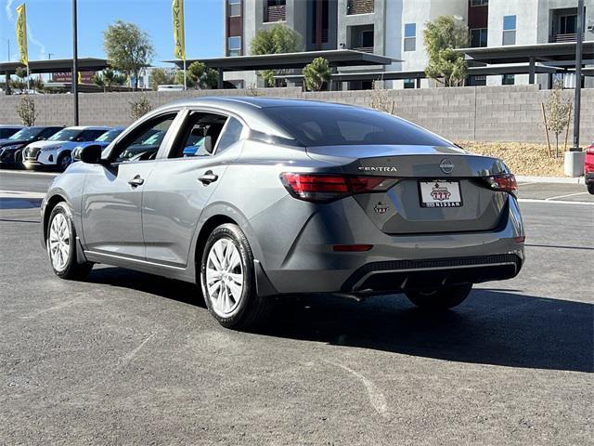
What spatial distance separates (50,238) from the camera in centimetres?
799

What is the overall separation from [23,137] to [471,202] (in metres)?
27.8

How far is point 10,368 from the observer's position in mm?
4875

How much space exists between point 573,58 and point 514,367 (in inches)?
1645

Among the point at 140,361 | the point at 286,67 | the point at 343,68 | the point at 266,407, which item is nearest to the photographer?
the point at 266,407

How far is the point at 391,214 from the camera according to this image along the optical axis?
5.26 meters

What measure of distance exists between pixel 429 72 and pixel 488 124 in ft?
40.9

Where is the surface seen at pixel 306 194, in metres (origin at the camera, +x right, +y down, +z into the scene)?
(0.06, -0.17, 5.21)

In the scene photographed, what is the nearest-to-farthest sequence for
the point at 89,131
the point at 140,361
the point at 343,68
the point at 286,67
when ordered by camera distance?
the point at 140,361 < the point at 89,131 < the point at 286,67 < the point at 343,68

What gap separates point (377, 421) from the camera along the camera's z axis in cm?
398

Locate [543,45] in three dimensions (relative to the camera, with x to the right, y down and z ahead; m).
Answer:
(11.56, -8.29, 40.03)

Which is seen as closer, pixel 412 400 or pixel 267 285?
pixel 412 400

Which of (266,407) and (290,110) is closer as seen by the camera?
(266,407)

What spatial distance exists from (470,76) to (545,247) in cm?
4406

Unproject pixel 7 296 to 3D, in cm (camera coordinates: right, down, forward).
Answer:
(-236, 60, 695)

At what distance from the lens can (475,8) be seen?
5644cm

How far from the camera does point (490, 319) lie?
6.32 m

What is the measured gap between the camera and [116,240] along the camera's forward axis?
7.01 metres

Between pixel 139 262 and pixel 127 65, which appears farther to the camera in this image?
pixel 127 65

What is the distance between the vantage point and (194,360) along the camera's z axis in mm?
5039

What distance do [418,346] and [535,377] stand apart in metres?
0.90

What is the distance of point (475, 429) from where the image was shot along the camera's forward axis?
3.89 metres

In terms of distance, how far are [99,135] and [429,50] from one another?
30.5 meters
